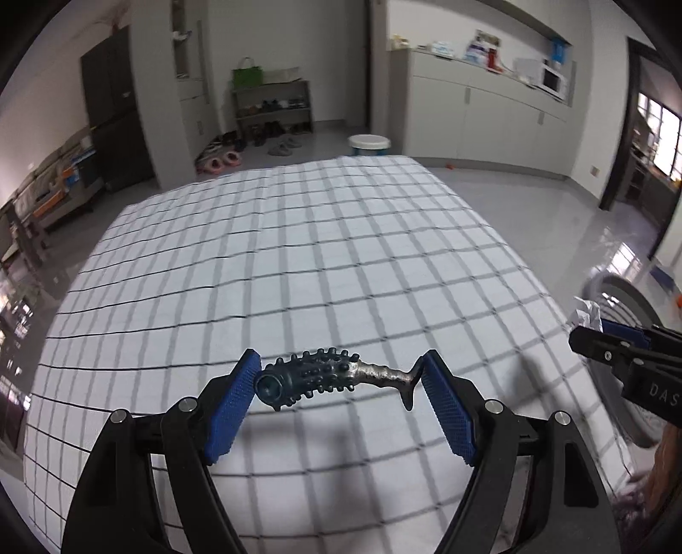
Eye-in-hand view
If you measured from the camera, how much farther would the point at (222, 124) be than the point at (410, 71)?
A) 72 centimetres B) 118 centimetres
B) 118 centimetres
What distance is the point at (494, 167) from the camera at?
A) 104 centimetres B) 67 centimetres C) 164 centimetres D) 257 centimetres
C) 164 centimetres
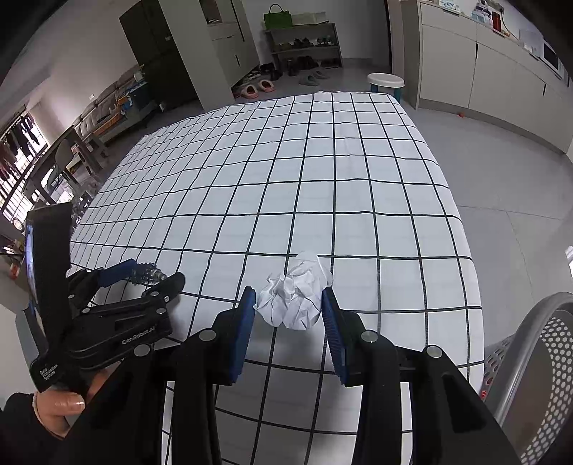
If you measured from the camera, how much farther would the point at (192, 170) be than the point at (179, 290)?
A) 21 centimetres B) 4 centimetres C) 7 centimetres D) 12 centimetres
D) 12 centimetres
What distance is the point at (451, 372) from the camera at?
A) 5 centimetres B) 7 centimetres
A) 5 centimetres
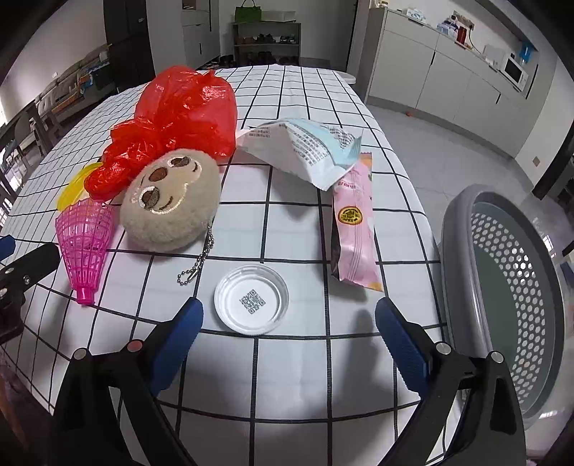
If you measured from the camera, how much farther would the point at (256, 259) be than the point at (309, 326)?
A) 2 centimetres B) 1 centimetre
A) 2 centimetres
What distance is the point at (148, 134) from the camera at?
A) 12 centimetres B) 3 centimetres C) 6 centimetres
A) 12 centimetres
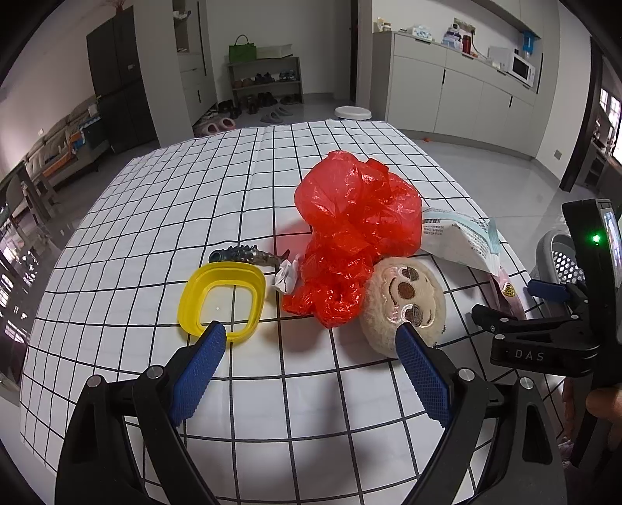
If you measured from the camera, how much farther would the point at (278, 93) be than the point at (199, 406)?
A) 213 centimetres B) 126 centimetres
A) 213 centimetres
What distance is the point at (144, 280) from the camera at?
A) 21 centimetres B) 38 centimetres
A) 21 centimetres
